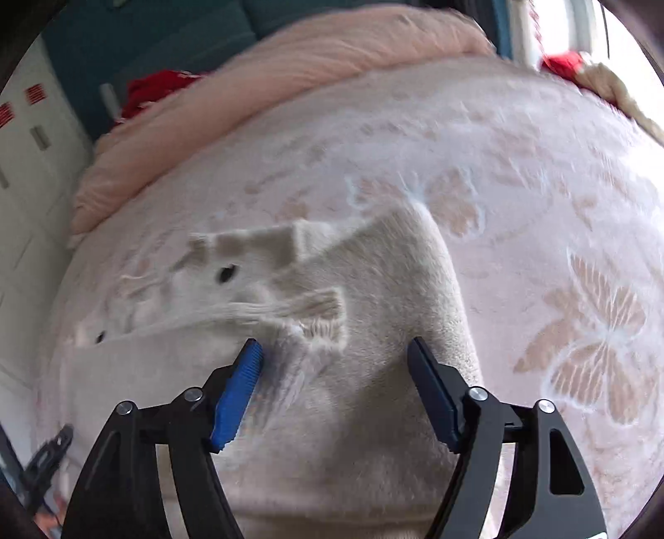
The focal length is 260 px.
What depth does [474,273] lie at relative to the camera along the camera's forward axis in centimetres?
15.4

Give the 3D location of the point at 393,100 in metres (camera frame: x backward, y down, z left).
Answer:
(-0.387, -0.334, -0.109)

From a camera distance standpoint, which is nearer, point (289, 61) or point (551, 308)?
point (551, 308)

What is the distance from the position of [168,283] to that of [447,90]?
23.45 inches

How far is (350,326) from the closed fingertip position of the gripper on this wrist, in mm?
16

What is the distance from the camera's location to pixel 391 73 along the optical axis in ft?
1.834

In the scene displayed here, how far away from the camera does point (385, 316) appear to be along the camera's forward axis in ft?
0.396

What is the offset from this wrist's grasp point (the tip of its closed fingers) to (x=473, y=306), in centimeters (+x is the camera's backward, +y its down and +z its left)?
(-1.3, -2.0, -8.4)

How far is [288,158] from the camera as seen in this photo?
0.319 metres

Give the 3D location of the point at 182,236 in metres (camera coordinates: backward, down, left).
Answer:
(-0.283, -0.054, 0.194)

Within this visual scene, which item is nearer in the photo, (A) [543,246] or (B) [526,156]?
(A) [543,246]

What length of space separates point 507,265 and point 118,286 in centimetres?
45.2

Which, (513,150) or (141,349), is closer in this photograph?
(141,349)

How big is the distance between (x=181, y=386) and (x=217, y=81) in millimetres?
672

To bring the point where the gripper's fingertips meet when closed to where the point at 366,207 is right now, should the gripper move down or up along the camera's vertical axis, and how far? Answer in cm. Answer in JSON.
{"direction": "up", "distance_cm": 9.9}

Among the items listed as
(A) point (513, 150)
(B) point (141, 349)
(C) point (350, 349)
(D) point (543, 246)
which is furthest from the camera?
(A) point (513, 150)

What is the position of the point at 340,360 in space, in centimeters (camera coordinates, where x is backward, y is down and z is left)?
(-11.6, 3.8, -0.3)

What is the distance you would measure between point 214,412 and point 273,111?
0.649 meters

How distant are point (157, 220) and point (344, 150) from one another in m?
0.319

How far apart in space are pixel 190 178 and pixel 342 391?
477mm

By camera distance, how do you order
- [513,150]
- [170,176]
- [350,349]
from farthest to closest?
1. [170,176]
2. [513,150]
3. [350,349]

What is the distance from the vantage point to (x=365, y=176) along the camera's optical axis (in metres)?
0.246

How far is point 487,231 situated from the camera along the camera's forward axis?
0.171m

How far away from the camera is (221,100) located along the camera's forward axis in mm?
464

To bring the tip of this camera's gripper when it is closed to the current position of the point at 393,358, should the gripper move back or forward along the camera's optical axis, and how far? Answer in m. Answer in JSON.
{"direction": "back", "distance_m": 0.020}

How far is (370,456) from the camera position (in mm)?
93

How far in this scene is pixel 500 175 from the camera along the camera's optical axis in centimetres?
20.4
